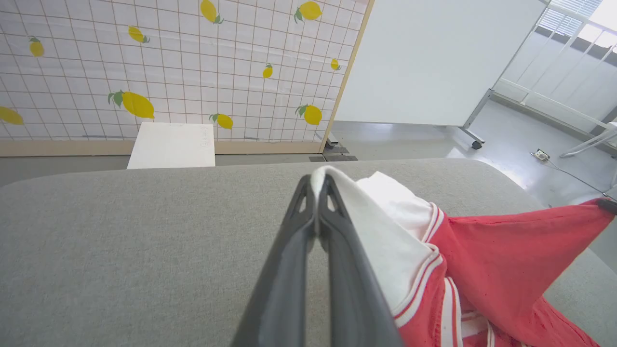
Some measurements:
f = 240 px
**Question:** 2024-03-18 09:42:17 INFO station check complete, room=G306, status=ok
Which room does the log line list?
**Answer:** G306

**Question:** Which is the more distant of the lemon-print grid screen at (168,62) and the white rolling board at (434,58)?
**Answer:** The white rolling board.

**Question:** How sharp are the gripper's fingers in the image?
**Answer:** The gripper's fingers look blurry and out of focus.

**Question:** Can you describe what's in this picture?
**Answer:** A gripper is over a grey table holding part of a red and white piece of clothing, with a fruit-patterned screen and a white board behind it.

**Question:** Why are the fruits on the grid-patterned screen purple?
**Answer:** They aren't purple; they're yellow.

